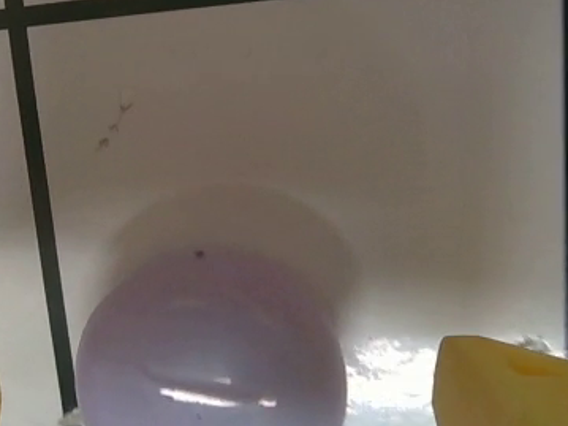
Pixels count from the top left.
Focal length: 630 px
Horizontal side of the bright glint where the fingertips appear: left
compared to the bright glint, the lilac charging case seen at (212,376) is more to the left in this shot.
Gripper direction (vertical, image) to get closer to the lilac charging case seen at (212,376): down.
